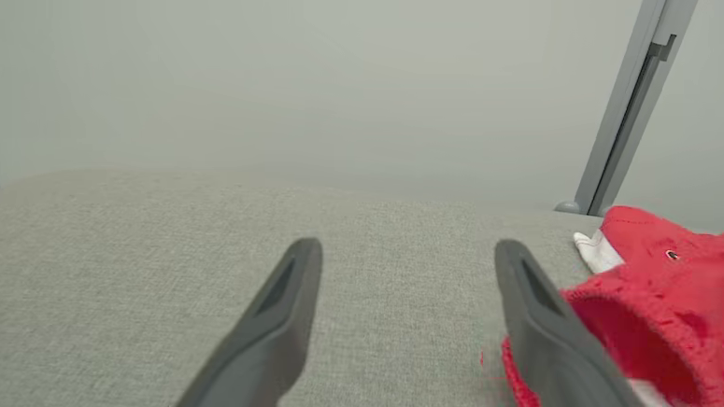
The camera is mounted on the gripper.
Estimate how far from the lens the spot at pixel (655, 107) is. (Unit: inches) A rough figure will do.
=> about 24 inches
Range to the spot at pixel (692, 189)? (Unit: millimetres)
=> about 660 millimetres
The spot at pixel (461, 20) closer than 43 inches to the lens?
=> yep
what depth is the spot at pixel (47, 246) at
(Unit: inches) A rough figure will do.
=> about 13 inches
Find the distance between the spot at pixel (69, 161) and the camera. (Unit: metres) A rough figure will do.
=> about 0.83 metres
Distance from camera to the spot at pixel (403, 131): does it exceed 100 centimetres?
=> nope
